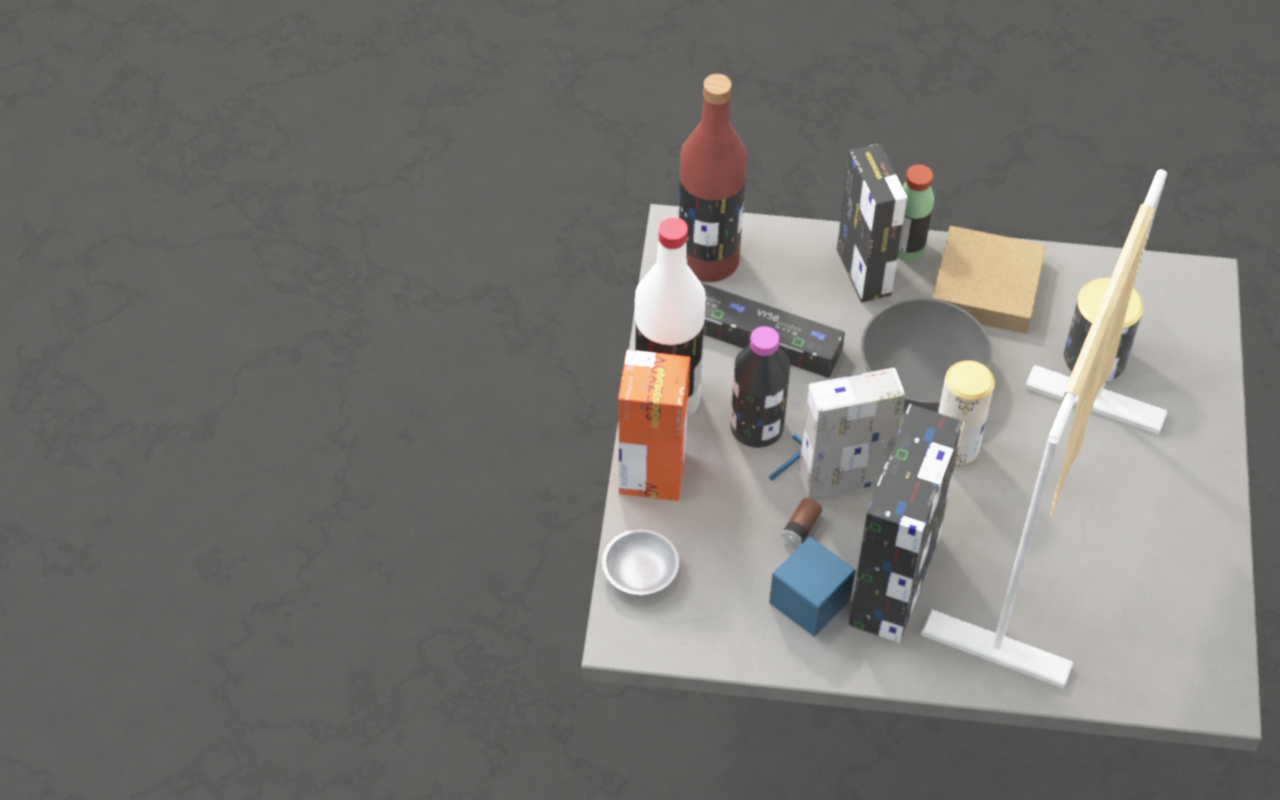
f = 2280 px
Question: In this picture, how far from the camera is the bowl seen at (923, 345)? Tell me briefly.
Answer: Measured from the camera, the bowl seen at (923, 345) is 2.68 meters away.

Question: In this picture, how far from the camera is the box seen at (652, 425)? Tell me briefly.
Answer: Measured from the camera, the box seen at (652, 425) is 2.44 meters away.

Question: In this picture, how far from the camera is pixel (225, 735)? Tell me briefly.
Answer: Measured from the camera, pixel (225, 735) is 3.13 meters away.

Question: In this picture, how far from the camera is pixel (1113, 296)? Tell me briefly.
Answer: Measured from the camera, pixel (1113, 296) is 2.21 meters away.

